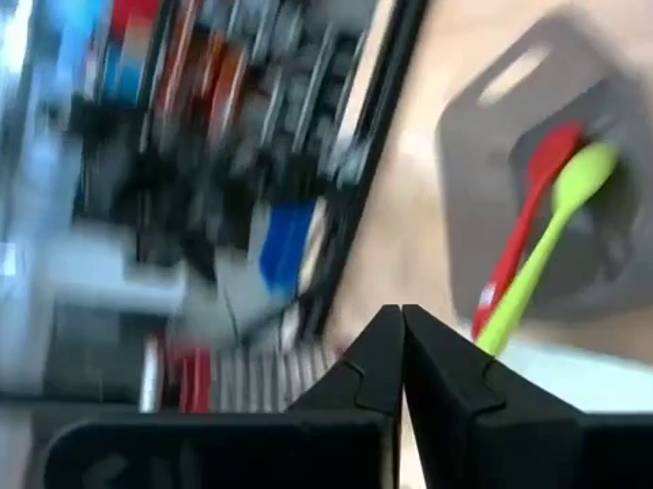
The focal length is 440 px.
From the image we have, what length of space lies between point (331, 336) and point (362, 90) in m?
0.399

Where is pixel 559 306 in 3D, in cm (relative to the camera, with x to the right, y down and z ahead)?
(18.0, 4.8, 32.8)

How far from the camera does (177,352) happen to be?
0.554 meters

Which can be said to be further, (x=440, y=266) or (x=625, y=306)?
(x=440, y=266)

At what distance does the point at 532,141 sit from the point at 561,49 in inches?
3.48

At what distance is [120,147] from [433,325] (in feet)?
1.317

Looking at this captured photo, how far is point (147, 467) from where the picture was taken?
3.7cm

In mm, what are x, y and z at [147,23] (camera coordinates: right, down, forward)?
(-783, -973, 1993)

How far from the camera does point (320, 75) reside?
7.435 feet

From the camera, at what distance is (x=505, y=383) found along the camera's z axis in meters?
0.064

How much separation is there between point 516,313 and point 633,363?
0.310 ft

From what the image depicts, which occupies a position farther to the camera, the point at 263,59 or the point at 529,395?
the point at 263,59

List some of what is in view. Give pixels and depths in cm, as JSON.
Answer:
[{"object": "green spatula", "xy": [553, 231], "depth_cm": 28.3}, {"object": "grey bin", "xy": [626, 224], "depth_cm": 29.2}, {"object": "red spatula", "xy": [533, 198], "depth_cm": 31.3}]

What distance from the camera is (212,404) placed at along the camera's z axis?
511 mm

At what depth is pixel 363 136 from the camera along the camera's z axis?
672mm

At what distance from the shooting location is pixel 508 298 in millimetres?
266

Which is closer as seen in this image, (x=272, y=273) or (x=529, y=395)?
(x=529, y=395)

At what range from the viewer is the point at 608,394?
0.279 metres
